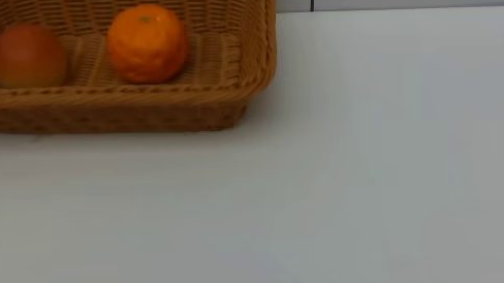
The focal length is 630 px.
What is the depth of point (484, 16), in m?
0.654
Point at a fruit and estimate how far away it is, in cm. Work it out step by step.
Location: (148, 39)
Edge pixels: (106, 44), (187, 44)
Size in the image = 187 - 106 = 81 px
Real size ~ 7.1 cm
Distance from the camera = focal length * real size / size in the image = 630 * 7.1 / 81 = 55.2 cm
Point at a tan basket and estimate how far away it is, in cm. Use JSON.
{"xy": [225, 4], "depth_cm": 62.7}
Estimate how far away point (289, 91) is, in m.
0.584
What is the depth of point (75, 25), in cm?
63.7
